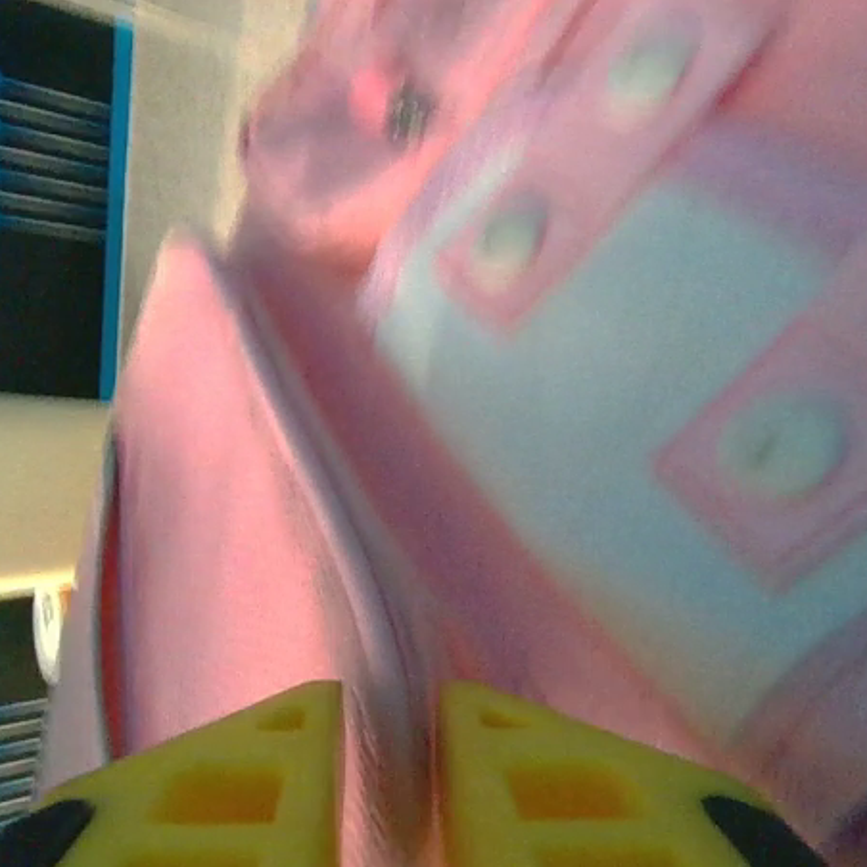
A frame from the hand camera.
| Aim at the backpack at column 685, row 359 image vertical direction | up |
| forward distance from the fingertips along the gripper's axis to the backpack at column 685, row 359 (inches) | 1.1 |
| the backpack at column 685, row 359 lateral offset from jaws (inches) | right by 1.6 |
